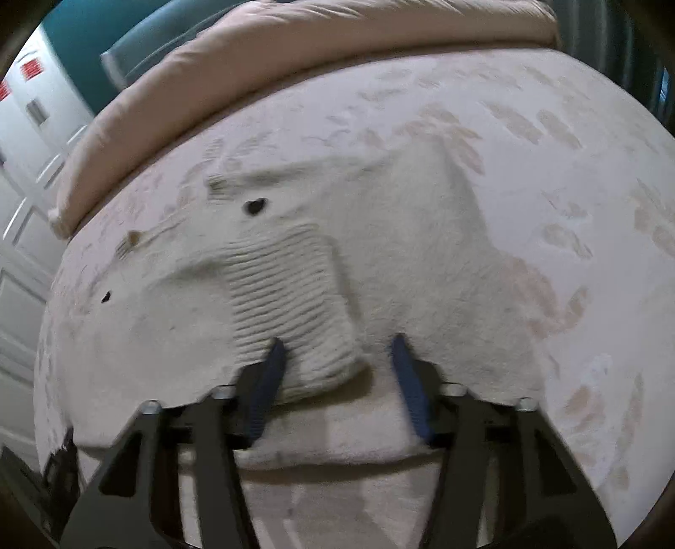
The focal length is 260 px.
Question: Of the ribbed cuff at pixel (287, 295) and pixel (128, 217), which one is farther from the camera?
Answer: My answer is pixel (128, 217).

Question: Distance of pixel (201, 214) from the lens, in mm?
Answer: It's roughly 217 mm from the lens.

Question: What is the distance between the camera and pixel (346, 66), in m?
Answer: 0.36 m, roughly.

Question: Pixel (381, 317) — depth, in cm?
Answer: 12 cm, roughly.

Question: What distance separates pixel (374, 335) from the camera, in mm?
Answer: Roughly 117 mm from the viewpoint.

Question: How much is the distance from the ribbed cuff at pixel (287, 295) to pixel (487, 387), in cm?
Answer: Roughly 11 cm in a straight line.

